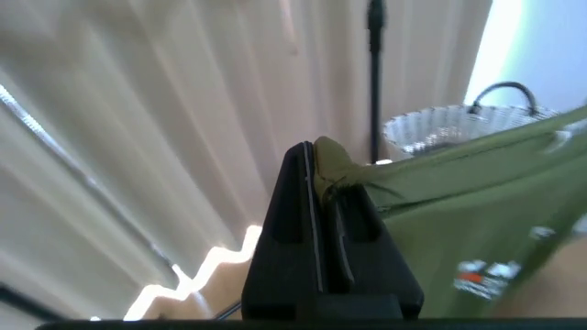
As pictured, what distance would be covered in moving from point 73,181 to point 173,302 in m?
0.571

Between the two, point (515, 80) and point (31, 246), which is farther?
point (515, 80)

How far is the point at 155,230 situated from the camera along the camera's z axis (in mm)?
903

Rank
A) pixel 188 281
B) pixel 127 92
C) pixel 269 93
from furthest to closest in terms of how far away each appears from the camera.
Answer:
pixel 188 281, pixel 269 93, pixel 127 92

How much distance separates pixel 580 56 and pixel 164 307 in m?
1.567

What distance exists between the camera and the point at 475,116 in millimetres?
820

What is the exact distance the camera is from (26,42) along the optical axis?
21.13 inches

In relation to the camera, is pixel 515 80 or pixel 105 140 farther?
pixel 515 80

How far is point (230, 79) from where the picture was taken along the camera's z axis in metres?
0.743

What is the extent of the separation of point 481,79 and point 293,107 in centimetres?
85.8

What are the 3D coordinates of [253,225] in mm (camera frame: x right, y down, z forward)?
(-134, 234, 1145)

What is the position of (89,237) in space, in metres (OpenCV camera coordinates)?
(-0.559, 0.205, 0.833)

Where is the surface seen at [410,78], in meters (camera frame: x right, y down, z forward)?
(0.430, -0.306, 1.043)

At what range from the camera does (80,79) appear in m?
0.613

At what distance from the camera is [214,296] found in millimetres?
1039

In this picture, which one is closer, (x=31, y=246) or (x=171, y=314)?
(x=31, y=246)

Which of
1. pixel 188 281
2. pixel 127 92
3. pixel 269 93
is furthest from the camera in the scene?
pixel 188 281

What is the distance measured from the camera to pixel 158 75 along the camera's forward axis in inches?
26.80

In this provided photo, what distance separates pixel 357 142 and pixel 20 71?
3.054 ft

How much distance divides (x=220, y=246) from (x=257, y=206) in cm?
20.6

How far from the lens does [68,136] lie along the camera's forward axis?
64.3cm

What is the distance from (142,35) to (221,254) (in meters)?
0.791

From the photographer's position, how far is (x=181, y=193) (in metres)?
0.894
